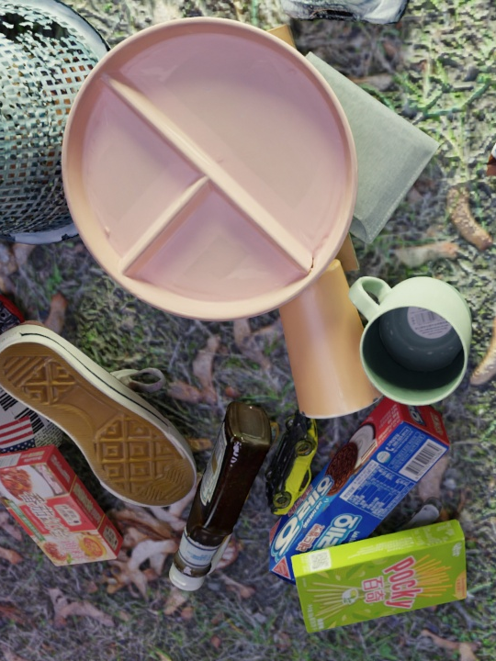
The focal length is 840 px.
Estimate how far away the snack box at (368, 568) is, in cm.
77.4
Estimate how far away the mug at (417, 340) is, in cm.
69.2
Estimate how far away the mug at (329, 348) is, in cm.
72.4
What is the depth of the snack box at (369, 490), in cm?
77.0
